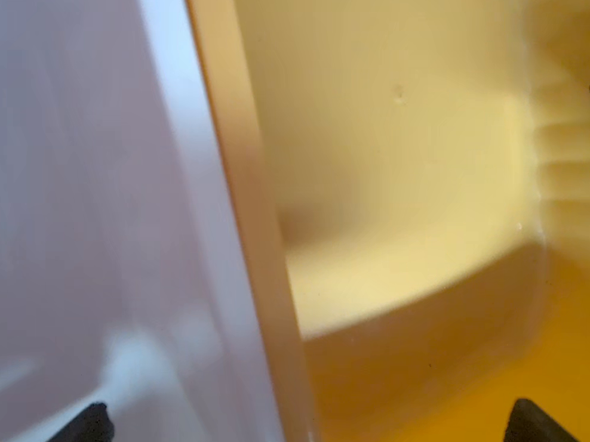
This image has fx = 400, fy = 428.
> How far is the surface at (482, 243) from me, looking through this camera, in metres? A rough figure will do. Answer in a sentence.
The camera is separated from the surface at (482, 243) by 0.17 m.
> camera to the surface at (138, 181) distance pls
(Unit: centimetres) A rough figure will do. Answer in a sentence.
Looking through the camera, the surface at (138, 181) is about 11 cm away.
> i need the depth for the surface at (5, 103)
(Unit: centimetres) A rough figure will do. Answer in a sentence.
From where the picture was taken, the surface at (5, 103) is about 10 cm away.
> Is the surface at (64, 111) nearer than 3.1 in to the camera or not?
no
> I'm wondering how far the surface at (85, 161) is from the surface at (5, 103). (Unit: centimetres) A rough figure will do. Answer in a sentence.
Taking depth into account, the surface at (5, 103) and the surface at (85, 161) are 2 cm apart.
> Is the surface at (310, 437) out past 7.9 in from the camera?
no
